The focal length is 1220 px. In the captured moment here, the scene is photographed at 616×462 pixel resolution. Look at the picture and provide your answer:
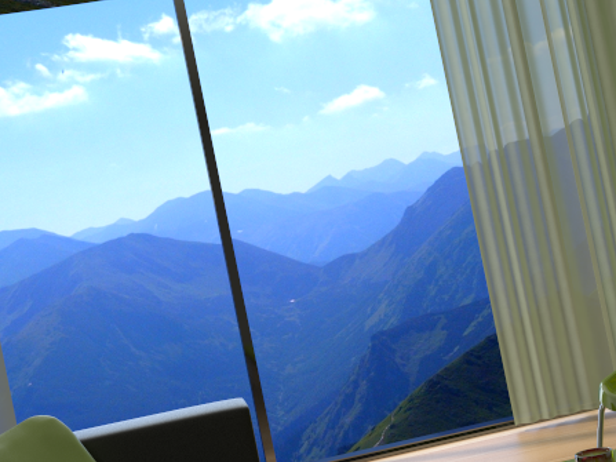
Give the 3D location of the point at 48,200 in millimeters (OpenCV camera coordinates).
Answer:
(-2393, -279, 11341)

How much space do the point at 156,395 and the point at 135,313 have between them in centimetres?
79

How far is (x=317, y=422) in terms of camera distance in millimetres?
11654

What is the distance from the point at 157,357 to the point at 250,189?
181 centimetres

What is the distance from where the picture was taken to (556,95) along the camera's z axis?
550 cm

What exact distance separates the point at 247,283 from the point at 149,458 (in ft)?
28.2

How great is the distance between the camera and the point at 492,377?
11528 mm

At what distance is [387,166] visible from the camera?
459 inches

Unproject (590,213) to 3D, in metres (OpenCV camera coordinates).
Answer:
(1.28, -0.08, 5.52)

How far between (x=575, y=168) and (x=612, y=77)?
0.46 meters

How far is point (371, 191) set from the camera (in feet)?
38.3

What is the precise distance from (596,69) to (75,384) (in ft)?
23.0

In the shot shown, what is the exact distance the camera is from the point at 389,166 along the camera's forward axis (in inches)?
459

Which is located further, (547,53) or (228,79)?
(228,79)

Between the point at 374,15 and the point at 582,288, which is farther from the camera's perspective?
the point at 374,15

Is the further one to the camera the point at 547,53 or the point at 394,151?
the point at 394,151

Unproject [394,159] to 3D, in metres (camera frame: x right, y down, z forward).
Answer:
(0.83, -0.68, 11.65)

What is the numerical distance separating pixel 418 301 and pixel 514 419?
6.21m

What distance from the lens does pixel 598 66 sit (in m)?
5.56

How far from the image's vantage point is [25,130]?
37.2 feet

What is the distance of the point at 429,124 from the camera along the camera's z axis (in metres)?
11.6
